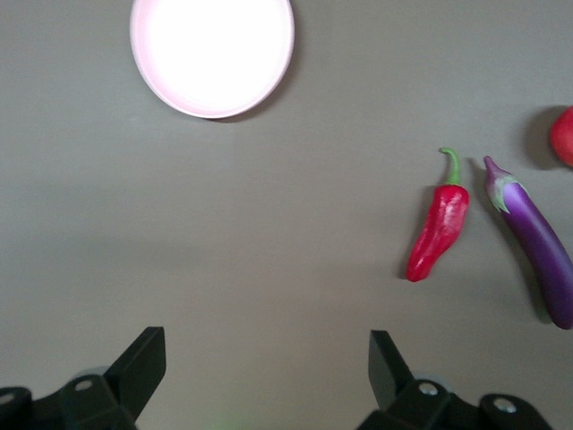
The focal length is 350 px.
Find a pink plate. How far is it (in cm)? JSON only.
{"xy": [212, 54], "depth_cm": 43.4}
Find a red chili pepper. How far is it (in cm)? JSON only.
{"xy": [439, 228], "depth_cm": 42.7}
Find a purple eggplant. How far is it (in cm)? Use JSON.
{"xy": [537, 236], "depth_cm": 41.8}
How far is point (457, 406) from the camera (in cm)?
10.3
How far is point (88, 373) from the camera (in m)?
0.548
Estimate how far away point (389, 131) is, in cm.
44.2
